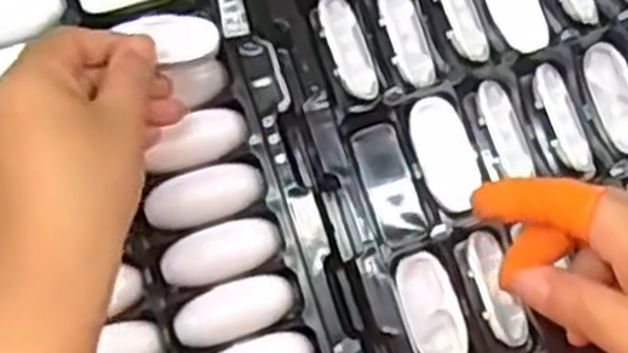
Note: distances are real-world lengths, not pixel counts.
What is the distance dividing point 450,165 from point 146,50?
15.9cm

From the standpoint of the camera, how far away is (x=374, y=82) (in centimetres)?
51.9

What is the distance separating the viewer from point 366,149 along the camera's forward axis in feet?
1.70

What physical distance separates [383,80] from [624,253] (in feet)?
0.66

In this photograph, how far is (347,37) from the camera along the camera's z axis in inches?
20.51

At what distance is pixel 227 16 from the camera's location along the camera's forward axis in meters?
0.52

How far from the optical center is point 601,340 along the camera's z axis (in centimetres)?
36.0

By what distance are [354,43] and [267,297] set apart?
0.460ft

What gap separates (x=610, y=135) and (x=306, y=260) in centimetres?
17.1

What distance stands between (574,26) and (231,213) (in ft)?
0.67

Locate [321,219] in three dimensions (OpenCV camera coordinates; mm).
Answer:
(5, 22, 506)

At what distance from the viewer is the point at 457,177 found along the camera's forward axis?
19.68 inches

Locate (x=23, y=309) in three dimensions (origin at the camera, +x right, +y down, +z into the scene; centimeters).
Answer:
(-10.2, 4.7, 36.9)

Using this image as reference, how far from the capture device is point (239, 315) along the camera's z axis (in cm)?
51.8

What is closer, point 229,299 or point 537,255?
point 537,255

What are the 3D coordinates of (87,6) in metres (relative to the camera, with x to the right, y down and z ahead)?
(-0.120, -0.091, 0.549)

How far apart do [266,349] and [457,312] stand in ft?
0.33

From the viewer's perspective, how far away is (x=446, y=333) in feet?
1.62

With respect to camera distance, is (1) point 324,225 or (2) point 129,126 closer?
(2) point 129,126

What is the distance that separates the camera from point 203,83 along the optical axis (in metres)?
0.54
